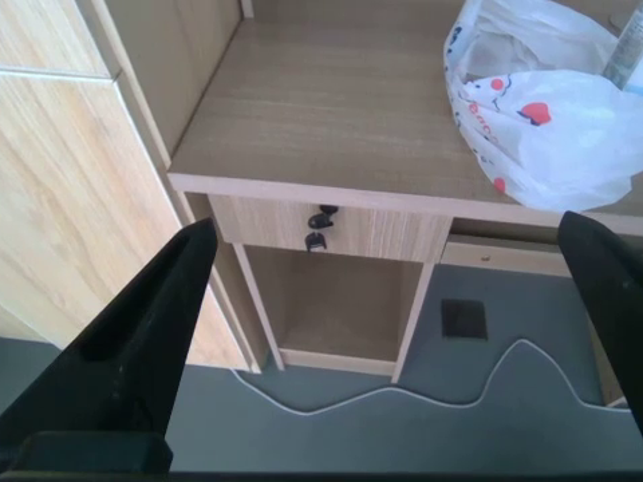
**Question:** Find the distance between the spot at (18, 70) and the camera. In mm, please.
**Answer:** 408 millimeters.

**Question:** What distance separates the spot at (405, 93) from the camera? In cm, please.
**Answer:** 55.3 centimeters.

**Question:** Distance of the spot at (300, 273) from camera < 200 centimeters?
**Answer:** Yes.

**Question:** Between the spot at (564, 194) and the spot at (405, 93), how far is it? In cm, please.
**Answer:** 24.0 centimeters.

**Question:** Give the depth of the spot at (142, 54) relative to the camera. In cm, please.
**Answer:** 42.6 centimeters.

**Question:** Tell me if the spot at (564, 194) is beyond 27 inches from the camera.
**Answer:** No.

